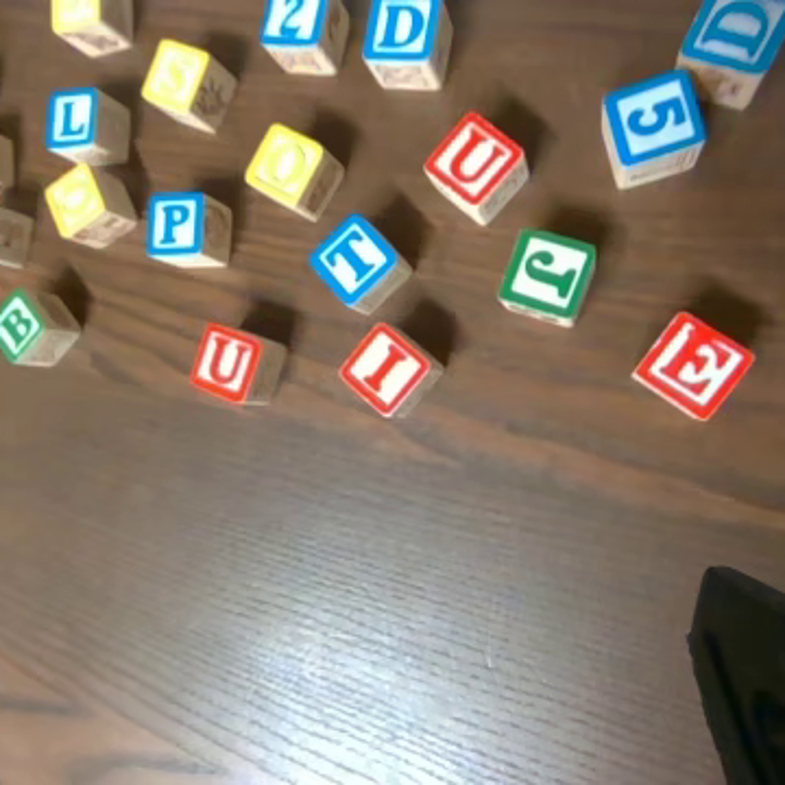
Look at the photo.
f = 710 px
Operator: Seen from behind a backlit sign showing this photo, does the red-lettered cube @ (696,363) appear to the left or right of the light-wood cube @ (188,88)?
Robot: Left.
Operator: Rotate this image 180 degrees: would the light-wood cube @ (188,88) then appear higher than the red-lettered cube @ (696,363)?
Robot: No.
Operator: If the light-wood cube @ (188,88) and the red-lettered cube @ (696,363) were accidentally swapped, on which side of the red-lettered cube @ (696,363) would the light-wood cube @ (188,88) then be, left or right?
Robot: Right.
